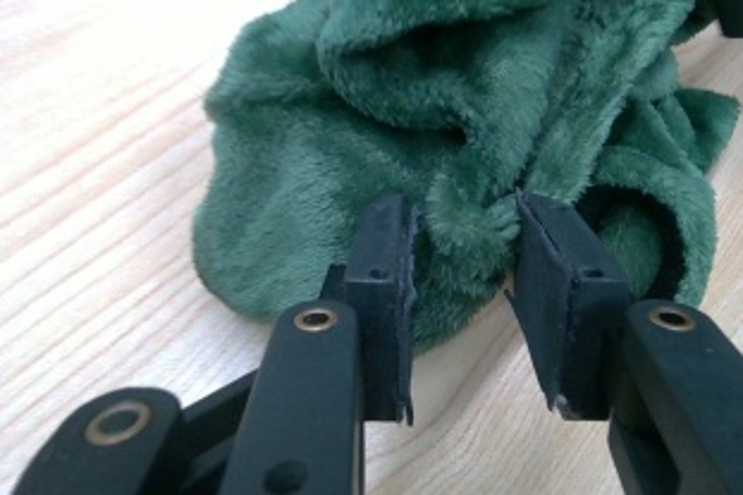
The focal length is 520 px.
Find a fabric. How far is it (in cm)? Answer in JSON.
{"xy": [462, 80], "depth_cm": 12.5}
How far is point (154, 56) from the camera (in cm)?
19.5
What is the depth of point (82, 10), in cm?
20.4
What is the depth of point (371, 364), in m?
0.08
